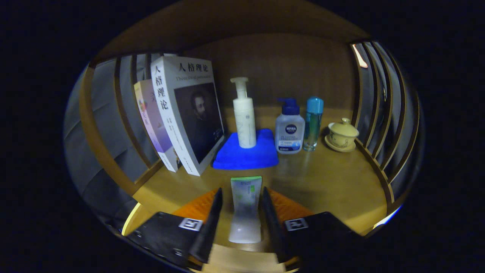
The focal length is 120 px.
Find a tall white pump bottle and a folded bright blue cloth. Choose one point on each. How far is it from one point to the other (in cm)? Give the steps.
Tall white pump bottle: pixel (243, 113), depth ≈ 25.0 cm
Folded bright blue cloth: pixel (246, 155), depth ≈ 25.0 cm
Offset across the image ≈ 9.8 cm
Depth offset = 25.0 − 25.0 = 0.0 cm
Straight-line distance = √(offset across the image² + depth offset²) = √(9.8² + 0.0²) = 9.8 cm
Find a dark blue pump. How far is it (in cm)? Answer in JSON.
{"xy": [290, 129], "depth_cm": 23.2}
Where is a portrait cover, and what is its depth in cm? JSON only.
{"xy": [189, 113], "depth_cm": 20.4}
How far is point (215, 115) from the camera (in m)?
0.294
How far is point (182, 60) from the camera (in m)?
0.152
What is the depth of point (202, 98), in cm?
23.7
